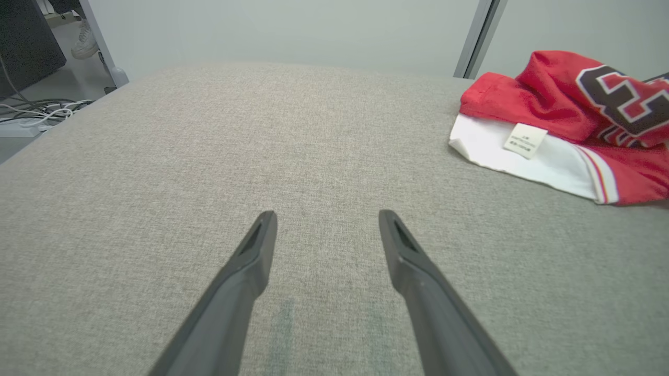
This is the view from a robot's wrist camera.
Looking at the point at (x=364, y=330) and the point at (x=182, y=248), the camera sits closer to the point at (x=364, y=330).
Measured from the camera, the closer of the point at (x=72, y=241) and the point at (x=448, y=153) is the point at (x=72, y=241).
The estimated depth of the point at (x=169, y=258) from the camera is 15.5 centimeters.
